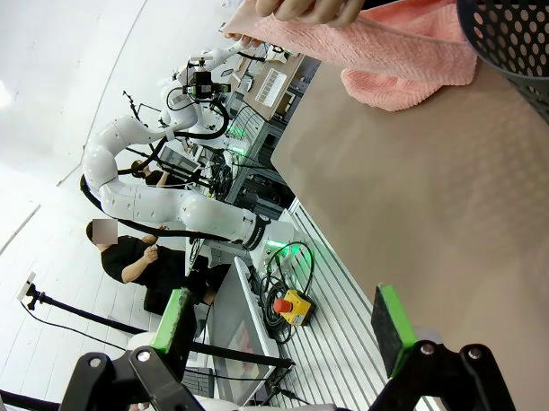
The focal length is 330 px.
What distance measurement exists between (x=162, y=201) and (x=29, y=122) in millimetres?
3965

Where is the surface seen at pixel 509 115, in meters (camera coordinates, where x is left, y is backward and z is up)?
(-0.343, -0.372, 0.132)

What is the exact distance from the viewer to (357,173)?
26.82 inches

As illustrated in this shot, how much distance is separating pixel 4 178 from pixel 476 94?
4.690 metres

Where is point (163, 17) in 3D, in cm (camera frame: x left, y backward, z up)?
(133.7, -330.0, 227.1)

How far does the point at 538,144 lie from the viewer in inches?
12.59

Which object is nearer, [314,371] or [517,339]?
[517,339]

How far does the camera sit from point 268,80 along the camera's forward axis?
2.281 metres

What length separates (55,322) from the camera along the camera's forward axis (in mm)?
1994

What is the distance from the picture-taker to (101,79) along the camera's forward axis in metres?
3.436

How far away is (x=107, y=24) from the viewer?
3.146m

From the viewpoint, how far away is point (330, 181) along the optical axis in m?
0.769

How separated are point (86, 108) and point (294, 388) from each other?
13.361ft

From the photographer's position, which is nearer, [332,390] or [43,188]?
[332,390]

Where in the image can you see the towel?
(396, 54)

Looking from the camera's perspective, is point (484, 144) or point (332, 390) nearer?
point (484, 144)

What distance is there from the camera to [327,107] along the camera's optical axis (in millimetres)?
916

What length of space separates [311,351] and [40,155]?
4.449m
